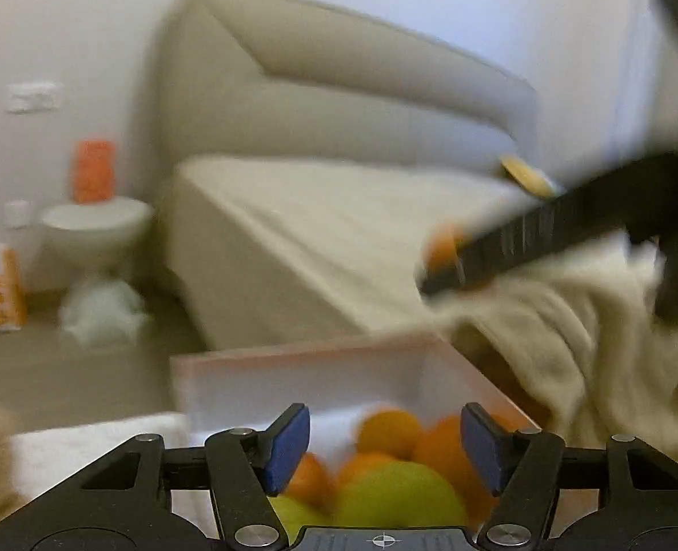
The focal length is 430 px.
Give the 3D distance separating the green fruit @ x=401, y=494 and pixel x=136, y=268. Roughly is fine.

5ft.

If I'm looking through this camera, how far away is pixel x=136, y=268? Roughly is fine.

5ft.

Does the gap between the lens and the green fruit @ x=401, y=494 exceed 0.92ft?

No.

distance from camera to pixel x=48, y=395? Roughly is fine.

3ft.

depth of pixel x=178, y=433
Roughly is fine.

1ft.

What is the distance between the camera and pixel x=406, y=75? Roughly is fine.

5ft.

